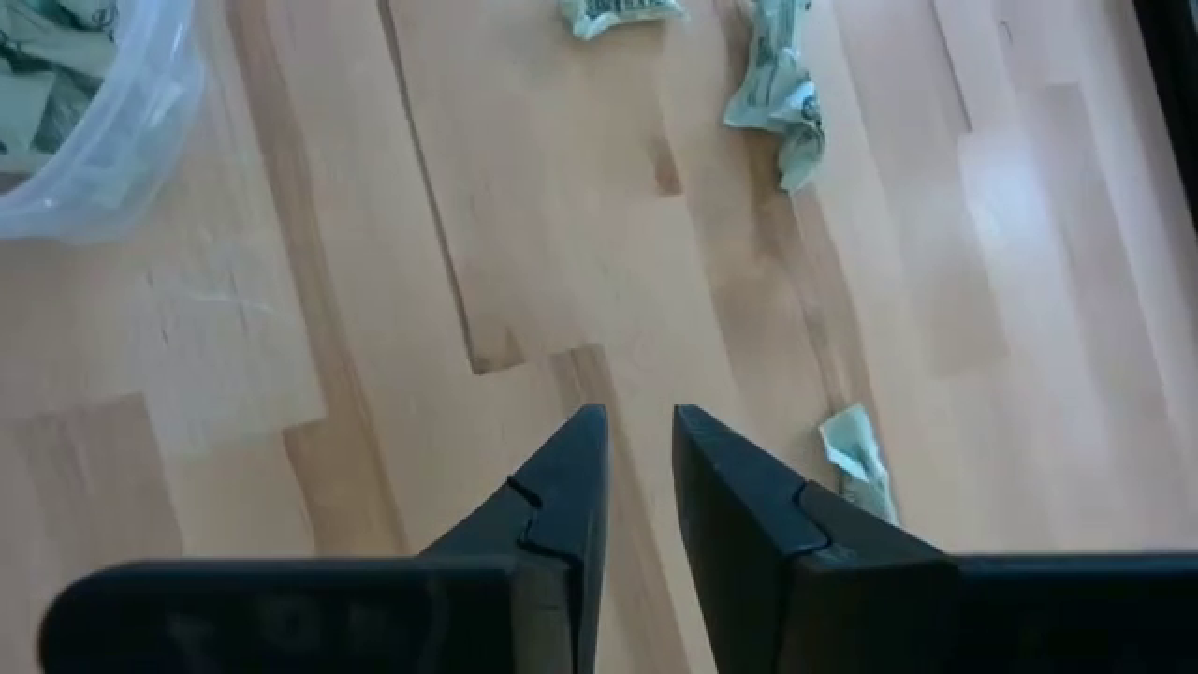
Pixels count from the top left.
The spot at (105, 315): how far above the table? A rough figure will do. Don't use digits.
Zero centimetres.
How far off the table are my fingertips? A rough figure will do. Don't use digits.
Nine centimetres.
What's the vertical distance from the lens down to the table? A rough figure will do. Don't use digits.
Nineteen centimetres.
